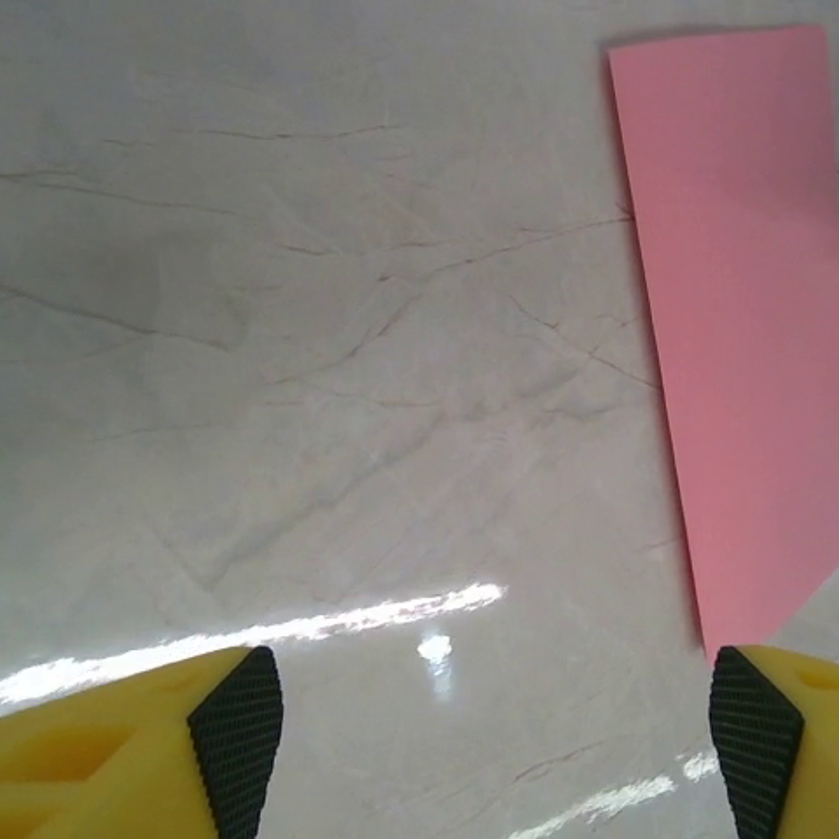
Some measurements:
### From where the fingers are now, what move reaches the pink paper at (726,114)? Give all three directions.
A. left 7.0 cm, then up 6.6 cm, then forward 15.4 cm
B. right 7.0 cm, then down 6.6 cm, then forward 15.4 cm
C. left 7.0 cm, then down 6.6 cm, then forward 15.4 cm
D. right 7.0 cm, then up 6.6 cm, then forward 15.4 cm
D.

